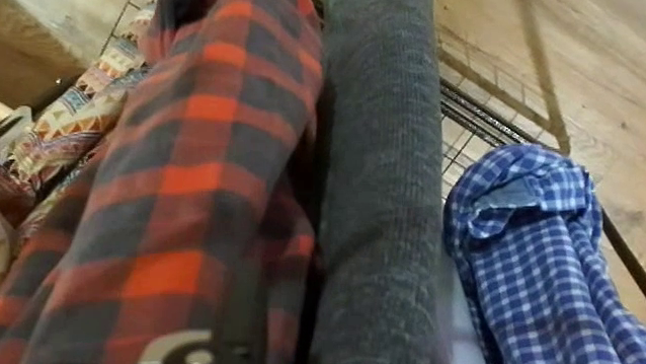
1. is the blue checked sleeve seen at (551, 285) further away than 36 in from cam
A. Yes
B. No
B
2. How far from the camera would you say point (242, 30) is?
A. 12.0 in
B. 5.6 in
A
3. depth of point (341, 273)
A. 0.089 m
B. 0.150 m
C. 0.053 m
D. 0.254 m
D
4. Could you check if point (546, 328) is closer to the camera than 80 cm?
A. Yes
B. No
A
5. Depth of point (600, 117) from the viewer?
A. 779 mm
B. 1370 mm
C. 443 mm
B
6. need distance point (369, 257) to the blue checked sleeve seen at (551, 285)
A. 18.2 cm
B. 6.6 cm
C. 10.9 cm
A
